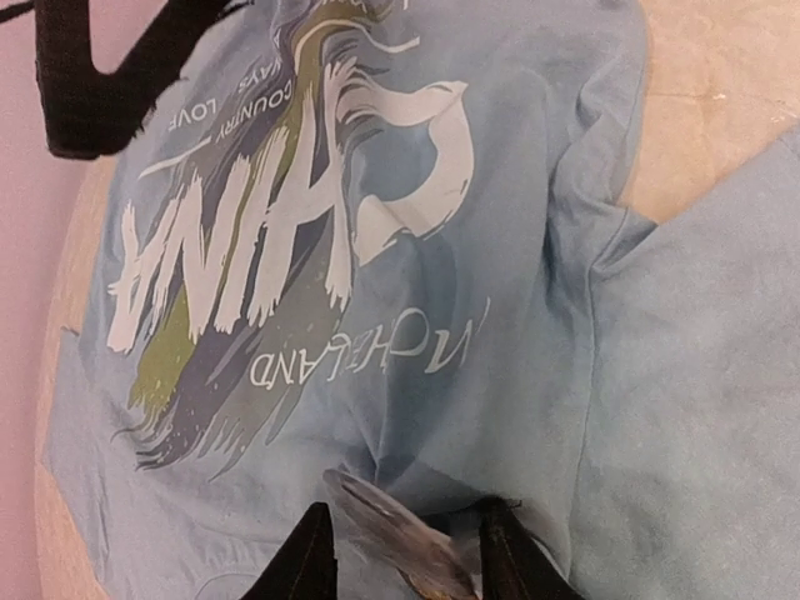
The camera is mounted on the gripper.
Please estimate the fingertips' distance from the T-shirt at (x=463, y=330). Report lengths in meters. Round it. ~0.06 m
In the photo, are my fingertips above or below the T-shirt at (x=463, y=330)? below
